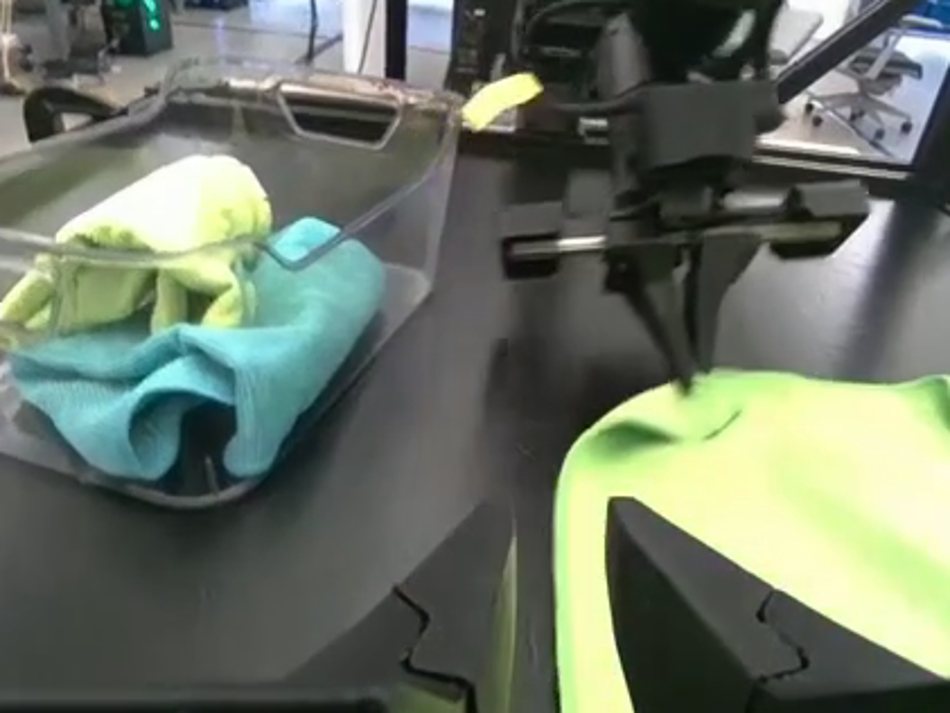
Prompt: To reach the pale yellow-green towel at (x=165, y=222), does the bin at (x=341, y=152) need to go left or right, judging by the image?
Response: Left.

Prompt: Compared with the pale yellow-green towel at (x=165, y=222), is the turquoise towel at (x=256, y=335) down or up in the picture?
Response: Down.

Prompt: Assuming the gripper does not move, does the turquoise towel at (x=256, y=335) need to slide leftward to line up with it? (yes/no)
Response: No.

Prompt: moving the gripper 20 centimetres forward: do the fingertips end up past the bin at (x=341, y=152)? (yes/no)
Response: No.

Prompt: If the bin at (x=341, y=152) stays put, does the turquoise towel at (x=256, y=335) need a nudge closer to the camera or farther from the camera to meet it?
Response: Farther.

Prompt: With the bin at (x=341, y=152) as the fixed target, is the turquoise towel at (x=256, y=335) moved down or up in the image?
Response: Up.

